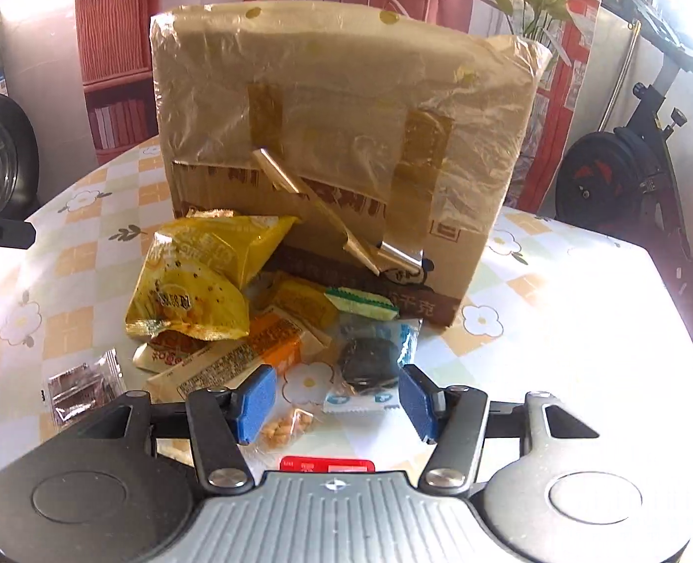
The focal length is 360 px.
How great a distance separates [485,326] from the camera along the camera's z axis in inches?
12.02

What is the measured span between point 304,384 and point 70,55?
120.9cm

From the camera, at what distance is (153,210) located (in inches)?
15.80

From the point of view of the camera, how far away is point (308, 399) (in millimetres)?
240

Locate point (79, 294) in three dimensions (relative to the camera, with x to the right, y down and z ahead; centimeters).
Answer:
(-25.8, 1.3, 28.9)

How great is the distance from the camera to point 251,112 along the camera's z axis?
0.234 metres

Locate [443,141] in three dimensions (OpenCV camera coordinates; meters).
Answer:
(0.058, -0.083, 0.203)

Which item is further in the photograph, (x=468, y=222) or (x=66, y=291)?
(x=66, y=291)

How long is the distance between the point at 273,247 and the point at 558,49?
0.912 meters

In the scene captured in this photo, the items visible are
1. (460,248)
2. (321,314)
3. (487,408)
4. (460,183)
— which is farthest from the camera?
(321,314)

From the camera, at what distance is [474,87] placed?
175 mm

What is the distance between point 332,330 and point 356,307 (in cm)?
3.5

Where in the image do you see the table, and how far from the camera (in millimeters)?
(585, 301), 344 millimeters

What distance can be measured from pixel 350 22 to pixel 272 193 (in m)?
0.145

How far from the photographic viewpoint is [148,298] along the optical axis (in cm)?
24.6

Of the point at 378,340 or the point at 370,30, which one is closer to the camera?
the point at 370,30

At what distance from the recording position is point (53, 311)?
0.883ft

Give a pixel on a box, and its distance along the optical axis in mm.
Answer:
(338, 119), 217 mm

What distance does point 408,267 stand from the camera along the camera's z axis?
209 mm
